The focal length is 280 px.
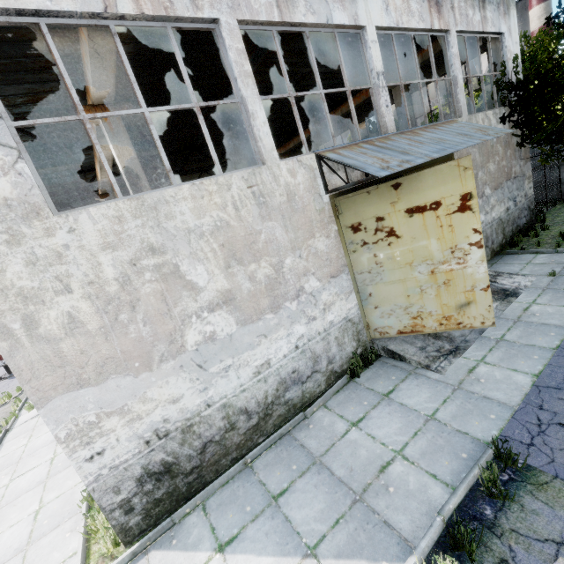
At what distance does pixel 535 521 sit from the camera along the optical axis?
344 centimetres

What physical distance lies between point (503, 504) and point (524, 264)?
9.03 metres

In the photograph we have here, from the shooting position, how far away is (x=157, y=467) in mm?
4973

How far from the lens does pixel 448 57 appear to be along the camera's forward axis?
9.30 m

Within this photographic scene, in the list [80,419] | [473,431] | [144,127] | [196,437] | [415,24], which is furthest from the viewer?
[144,127]

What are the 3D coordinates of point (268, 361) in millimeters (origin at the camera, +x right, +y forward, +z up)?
(-293, 6055, -1712)

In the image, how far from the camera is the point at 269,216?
19.4 feet

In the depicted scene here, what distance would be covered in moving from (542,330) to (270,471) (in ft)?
22.2

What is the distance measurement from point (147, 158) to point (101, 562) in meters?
18.8

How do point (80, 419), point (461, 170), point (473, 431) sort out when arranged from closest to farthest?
point (80, 419)
point (473, 431)
point (461, 170)

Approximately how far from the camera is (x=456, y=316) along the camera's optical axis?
22.0ft

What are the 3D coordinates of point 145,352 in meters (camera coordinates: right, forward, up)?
(-2.31, 4.79, -1.19)

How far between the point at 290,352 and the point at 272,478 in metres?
2.37

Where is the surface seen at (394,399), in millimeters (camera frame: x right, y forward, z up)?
(2378, 5969, -2490)

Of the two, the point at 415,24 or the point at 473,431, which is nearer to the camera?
the point at 473,431

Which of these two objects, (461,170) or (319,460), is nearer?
(319,460)

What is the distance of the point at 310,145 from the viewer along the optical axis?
2266 centimetres

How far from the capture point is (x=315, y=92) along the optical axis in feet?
21.5

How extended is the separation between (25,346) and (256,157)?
16.6 ft

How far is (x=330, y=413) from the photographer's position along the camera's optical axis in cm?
618

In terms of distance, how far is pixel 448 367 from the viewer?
20.9 feet

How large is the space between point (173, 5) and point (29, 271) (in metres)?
4.90
